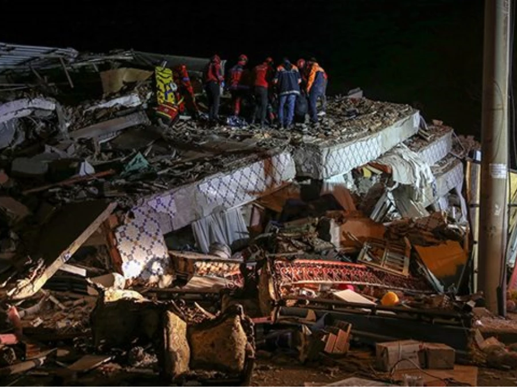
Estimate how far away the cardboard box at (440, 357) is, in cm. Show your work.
Endpoints: (424, 356), (455, 356)
Physical size: about 30.5 cm
Apparent size = 455 - 424 = 31 px
Focal length: about 690 px
Depth = focal length * physical size / apparent size = 690 * 30.5 / 31 = 678.9 cm
